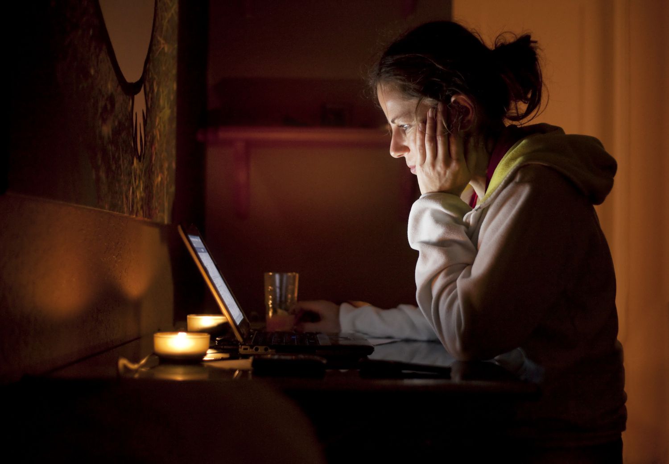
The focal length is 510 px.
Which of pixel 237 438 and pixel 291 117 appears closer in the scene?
pixel 237 438

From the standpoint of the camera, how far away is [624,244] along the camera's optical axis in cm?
216

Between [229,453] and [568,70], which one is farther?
[568,70]

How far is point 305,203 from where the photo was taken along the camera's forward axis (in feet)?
6.68

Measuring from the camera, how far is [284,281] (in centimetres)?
153

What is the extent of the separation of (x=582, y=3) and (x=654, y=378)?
1622 millimetres

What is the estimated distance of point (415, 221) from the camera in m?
1.08

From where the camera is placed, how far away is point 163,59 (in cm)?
142

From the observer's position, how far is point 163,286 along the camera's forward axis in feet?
4.71

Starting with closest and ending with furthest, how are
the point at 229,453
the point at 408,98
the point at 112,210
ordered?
the point at 229,453, the point at 112,210, the point at 408,98

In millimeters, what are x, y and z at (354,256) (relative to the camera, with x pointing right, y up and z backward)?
(81, -97, -2033)

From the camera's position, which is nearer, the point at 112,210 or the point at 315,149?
the point at 112,210

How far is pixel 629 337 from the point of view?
2.17 metres

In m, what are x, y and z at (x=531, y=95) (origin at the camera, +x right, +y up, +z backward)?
(0.46, 0.32, -1.18)

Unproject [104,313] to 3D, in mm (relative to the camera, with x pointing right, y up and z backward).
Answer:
(-431, -152, -959)

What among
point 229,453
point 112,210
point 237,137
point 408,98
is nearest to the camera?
point 229,453

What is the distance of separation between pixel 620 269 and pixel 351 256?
1.15m

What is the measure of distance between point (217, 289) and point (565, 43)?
1.93m

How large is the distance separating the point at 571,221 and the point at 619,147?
5.08 ft

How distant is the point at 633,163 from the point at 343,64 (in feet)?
4.25

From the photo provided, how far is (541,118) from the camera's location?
2223 millimetres

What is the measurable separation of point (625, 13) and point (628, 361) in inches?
57.9

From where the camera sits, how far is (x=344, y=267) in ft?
6.65
